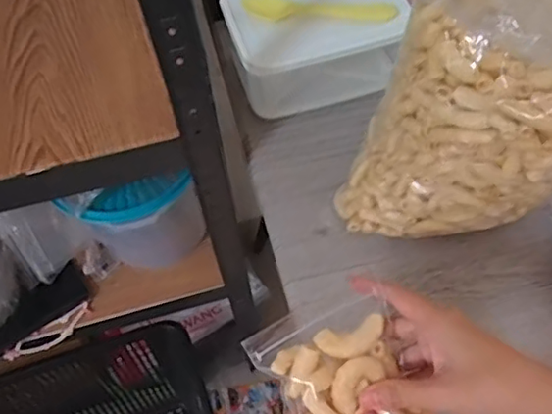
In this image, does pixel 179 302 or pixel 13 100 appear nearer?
pixel 13 100

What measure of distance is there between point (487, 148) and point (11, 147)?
1.391ft

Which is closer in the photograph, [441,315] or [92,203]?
[441,315]

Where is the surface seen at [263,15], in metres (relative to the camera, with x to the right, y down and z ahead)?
(-0.013, -0.196, 0.604)

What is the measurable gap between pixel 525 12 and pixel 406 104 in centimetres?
13.2

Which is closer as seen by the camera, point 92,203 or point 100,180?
point 100,180

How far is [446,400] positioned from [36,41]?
54.2 centimetres

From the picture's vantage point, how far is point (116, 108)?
57.2 cm

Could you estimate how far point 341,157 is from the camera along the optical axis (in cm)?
63.3

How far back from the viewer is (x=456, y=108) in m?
0.422

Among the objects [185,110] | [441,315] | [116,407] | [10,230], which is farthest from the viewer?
[116,407]

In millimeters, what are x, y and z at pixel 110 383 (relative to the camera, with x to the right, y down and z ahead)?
(-342, 365, 1209)

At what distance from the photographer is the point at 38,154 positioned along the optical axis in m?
0.547

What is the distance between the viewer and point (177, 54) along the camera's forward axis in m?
0.459

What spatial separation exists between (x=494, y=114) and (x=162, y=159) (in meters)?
0.312

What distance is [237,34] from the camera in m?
0.619

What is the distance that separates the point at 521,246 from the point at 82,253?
0.616 meters

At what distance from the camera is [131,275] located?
2.876ft

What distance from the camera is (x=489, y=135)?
0.416 metres

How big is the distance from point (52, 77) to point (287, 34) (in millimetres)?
242

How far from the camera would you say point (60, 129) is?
1.853 feet

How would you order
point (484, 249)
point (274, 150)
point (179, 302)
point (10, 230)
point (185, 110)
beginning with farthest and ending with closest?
point (179, 302), point (10, 230), point (274, 150), point (484, 249), point (185, 110)

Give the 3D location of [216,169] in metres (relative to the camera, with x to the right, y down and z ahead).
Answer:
(-0.068, -0.043, 0.673)
